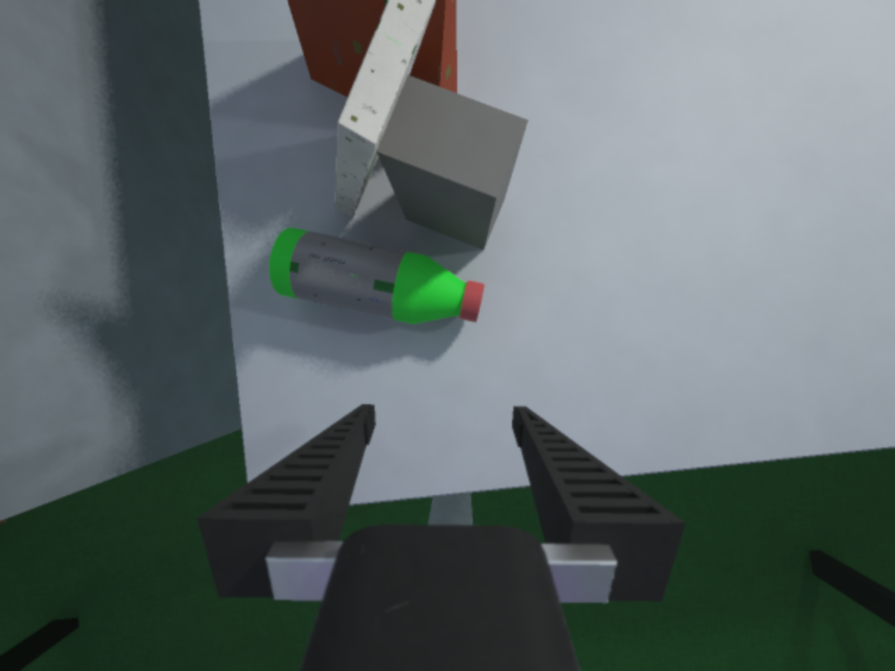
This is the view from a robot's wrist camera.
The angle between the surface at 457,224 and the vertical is 0°.
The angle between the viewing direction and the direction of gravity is 3°.
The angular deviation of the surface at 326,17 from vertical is 15°.
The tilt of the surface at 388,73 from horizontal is 22°.
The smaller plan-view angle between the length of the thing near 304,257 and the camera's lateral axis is 12°.
